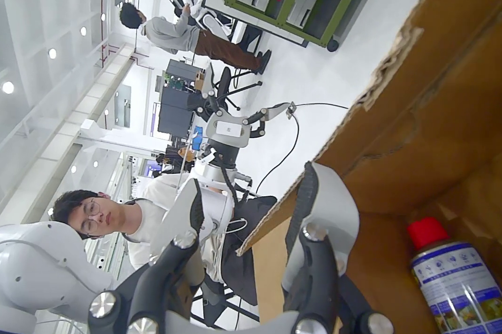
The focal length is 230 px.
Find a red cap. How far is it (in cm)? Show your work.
Location: (427, 231)
Edges: (410, 238), (442, 226)
Apparent size = sqrt((442 - 410)**2 + (238 - 226)**2) = 34 px
Actual size ~ 3.3 cm
Depth = focal length * actual size / apparent size = 230 * 3.3 / 34 = 22.3 cm
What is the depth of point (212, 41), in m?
2.29
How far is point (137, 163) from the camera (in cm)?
520.5
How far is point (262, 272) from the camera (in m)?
0.31
